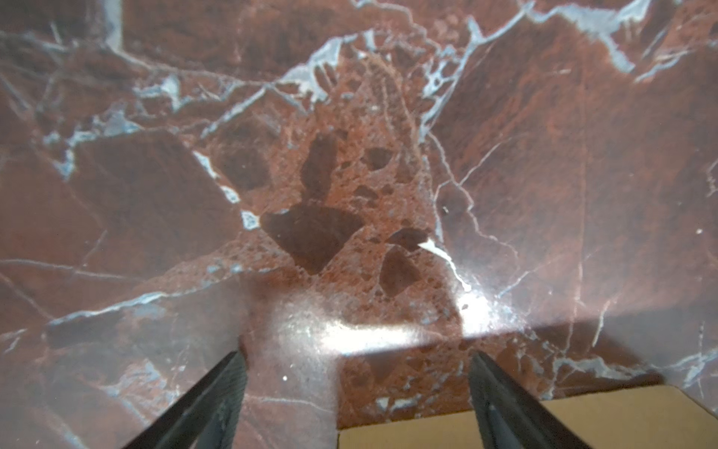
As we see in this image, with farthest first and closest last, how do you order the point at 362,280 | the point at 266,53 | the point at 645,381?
1. the point at 645,381
2. the point at 362,280
3. the point at 266,53

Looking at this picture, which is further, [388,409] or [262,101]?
[388,409]

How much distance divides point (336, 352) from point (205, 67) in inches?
3.90

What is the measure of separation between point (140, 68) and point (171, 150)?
0.069 ft

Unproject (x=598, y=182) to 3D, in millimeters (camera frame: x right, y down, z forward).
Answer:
(83, -13, 86)

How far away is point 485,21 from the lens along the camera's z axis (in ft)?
0.23

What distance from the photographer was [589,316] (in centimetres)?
10.1

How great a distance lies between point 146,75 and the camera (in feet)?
0.23

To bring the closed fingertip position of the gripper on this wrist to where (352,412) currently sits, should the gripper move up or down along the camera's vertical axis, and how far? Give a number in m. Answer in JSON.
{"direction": "down", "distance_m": 0.025}

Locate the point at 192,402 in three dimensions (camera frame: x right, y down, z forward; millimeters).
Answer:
(-46, 47, 70)

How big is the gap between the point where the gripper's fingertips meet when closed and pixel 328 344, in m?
0.01

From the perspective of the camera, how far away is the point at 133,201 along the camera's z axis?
8.0 cm

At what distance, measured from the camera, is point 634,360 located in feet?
0.36

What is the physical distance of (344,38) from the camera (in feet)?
0.23

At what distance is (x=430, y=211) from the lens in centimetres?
8.6

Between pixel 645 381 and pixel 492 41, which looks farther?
pixel 645 381

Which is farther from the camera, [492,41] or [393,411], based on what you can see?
[393,411]

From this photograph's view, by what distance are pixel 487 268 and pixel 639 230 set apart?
0.186 feet

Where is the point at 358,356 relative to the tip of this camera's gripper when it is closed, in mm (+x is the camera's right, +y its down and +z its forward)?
(1, -1, 6)

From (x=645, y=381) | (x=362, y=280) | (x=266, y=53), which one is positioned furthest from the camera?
(x=645, y=381)

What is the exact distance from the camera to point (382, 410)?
109 millimetres

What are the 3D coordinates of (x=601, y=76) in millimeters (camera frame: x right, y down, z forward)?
(75, -42, 77)

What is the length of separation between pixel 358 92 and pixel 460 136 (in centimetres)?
3.4

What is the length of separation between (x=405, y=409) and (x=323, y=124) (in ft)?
0.37

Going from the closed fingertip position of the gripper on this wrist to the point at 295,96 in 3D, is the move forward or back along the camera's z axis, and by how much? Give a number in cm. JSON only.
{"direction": "back", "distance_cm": 2.0}

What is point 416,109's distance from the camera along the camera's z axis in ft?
0.25
